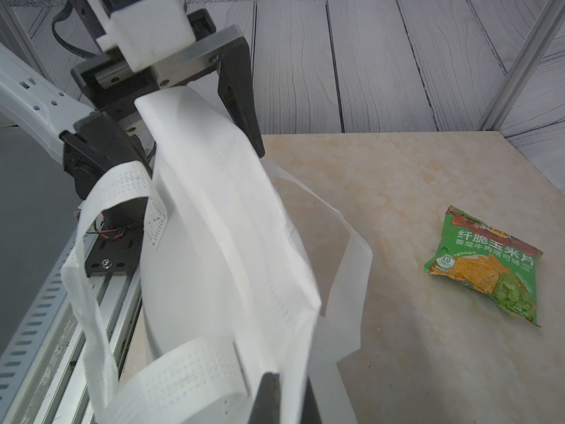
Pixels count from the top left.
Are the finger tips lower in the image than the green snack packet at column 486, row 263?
Yes.
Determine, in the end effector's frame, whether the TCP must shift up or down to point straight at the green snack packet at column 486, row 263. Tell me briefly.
Go down.
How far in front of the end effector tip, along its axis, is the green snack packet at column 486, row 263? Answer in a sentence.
The remaining forward travel before the fingers are even with the green snack packet at column 486, row 263 is 22.1 centimeters.
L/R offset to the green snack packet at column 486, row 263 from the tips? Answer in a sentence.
The left-right offset of the green snack packet at column 486, row 263 with respect to the end effector is 26.1 centimeters to the right.
